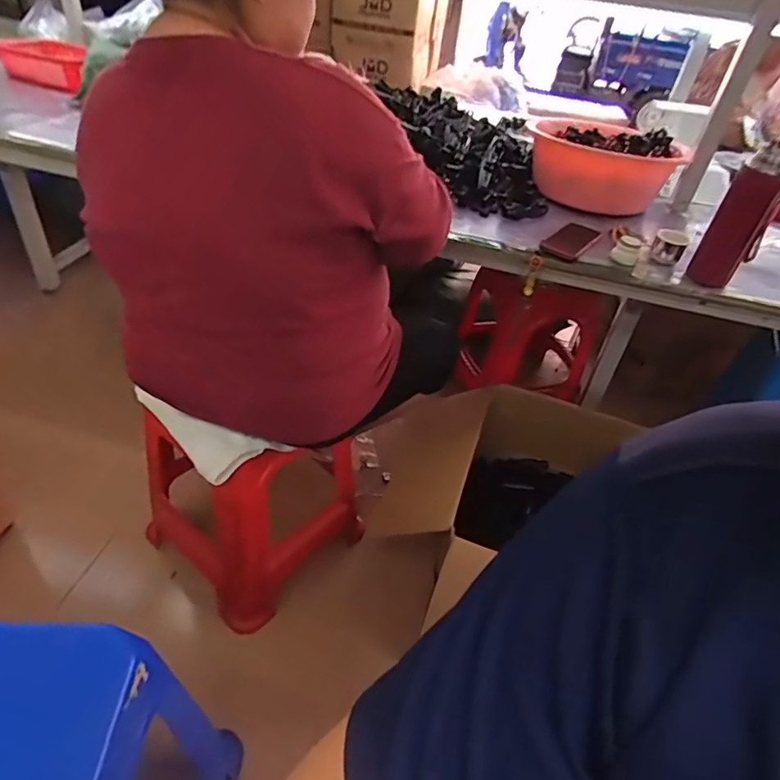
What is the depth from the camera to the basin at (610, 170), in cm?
115.5
